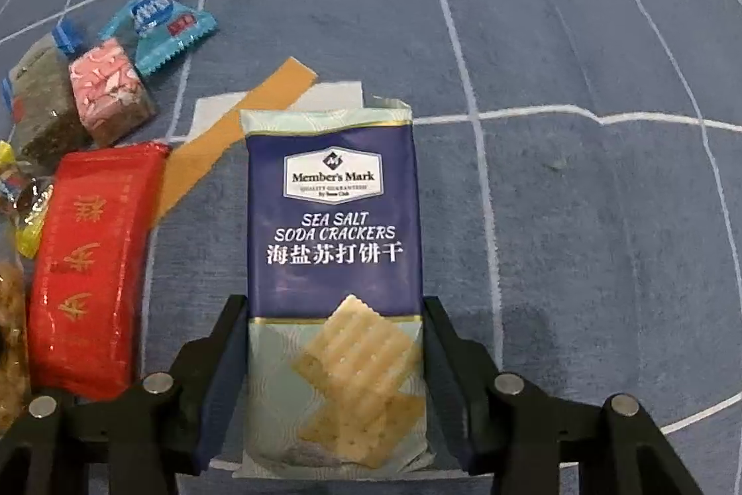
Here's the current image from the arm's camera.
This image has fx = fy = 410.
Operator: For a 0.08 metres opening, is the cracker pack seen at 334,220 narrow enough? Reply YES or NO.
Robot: YES.
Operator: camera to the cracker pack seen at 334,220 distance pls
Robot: The camera is separated from the cracker pack seen at 334,220 by 118 millimetres.
